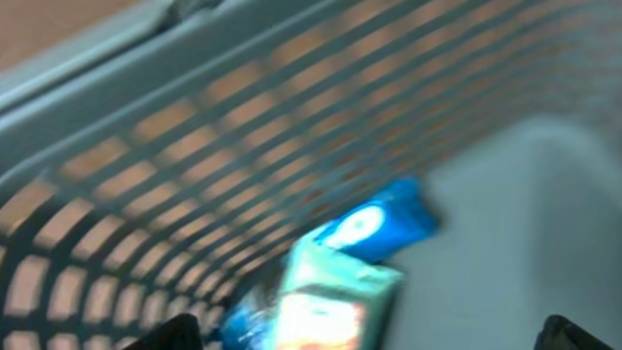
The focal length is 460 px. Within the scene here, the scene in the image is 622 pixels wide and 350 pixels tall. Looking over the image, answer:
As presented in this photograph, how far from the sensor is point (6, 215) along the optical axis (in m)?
0.218

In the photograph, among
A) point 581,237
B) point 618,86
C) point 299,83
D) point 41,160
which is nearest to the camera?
point 41,160

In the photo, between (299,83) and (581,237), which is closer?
(299,83)

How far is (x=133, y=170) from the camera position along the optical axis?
9.32 inches

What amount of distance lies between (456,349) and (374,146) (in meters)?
0.169

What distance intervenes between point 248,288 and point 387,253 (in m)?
0.113

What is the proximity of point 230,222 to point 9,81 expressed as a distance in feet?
0.501

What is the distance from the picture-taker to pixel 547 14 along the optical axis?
0.282 m

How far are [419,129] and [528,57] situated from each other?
9.3 cm

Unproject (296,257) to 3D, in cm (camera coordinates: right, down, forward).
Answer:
(-1.0, 6.4, 35.8)

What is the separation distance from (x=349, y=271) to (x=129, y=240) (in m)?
0.158

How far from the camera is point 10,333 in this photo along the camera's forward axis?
0.718 feet

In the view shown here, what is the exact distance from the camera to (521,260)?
1.149 ft

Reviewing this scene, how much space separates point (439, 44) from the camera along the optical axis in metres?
0.260

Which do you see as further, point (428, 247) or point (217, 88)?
point (428, 247)

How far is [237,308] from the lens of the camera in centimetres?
36.5

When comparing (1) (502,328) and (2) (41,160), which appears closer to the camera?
(2) (41,160)

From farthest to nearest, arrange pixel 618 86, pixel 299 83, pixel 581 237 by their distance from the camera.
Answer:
pixel 581 237, pixel 618 86, pixel 299 83

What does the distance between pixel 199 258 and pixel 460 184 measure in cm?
21.9

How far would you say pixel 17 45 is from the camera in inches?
14.17

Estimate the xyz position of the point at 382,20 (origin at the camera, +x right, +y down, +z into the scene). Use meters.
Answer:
(0.037, -0.078, 0.229)

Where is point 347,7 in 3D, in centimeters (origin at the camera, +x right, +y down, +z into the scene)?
(1.8, -7.8, 21.4)

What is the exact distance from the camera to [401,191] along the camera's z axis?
363 mm
